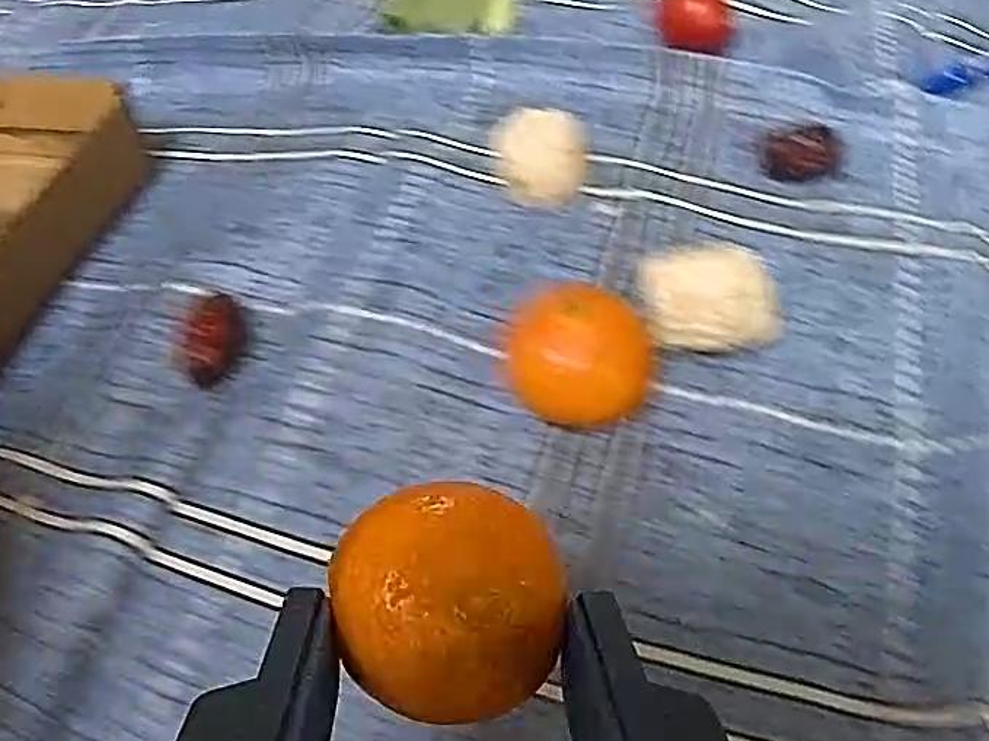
* **estimated width of the tangerine at pixel <442, 583>:** 1.2 in
